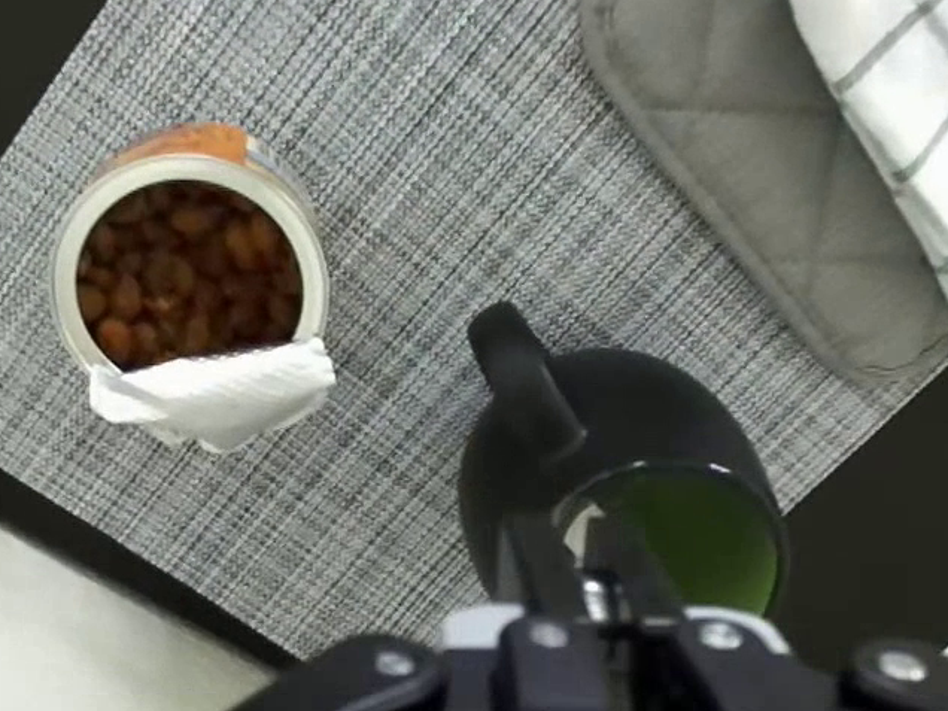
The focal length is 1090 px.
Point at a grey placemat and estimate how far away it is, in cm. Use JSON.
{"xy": [376, 45], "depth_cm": 36.7}
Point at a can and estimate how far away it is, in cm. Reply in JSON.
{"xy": [210, 152], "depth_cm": 32.7}
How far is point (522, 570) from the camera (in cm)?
15.2
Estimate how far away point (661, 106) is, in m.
0.372
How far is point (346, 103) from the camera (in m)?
0.375
